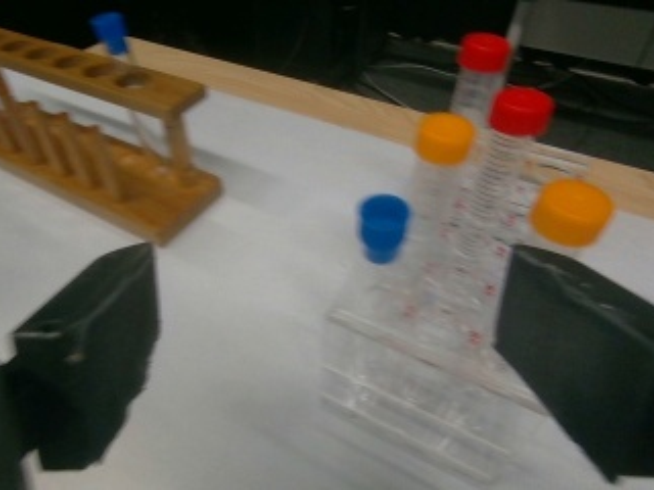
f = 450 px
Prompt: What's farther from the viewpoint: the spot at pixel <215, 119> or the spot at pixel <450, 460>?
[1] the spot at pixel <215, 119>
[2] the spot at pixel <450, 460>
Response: 1

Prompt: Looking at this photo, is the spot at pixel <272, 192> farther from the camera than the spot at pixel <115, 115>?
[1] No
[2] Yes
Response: 1

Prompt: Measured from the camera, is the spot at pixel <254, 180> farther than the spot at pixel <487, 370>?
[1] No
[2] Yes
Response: 2

